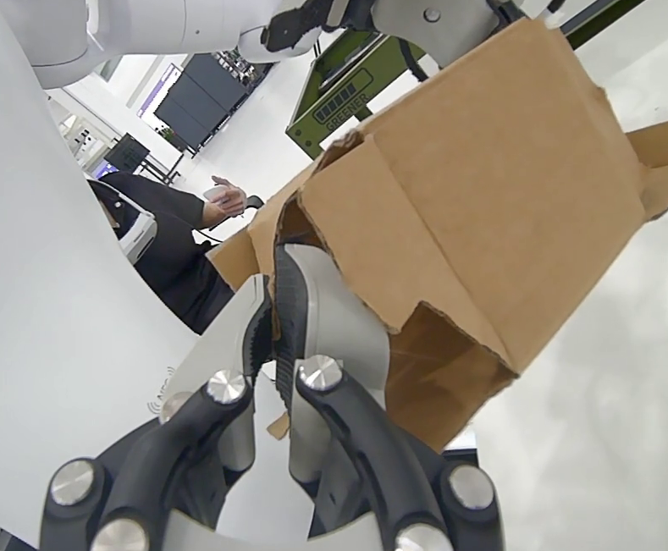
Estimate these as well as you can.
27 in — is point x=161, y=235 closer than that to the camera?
No.
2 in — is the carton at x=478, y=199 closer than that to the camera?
No.
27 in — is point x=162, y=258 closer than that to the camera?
No.
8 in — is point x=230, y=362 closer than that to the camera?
Yes.
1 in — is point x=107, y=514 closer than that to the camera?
No.
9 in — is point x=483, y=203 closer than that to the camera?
Yes.
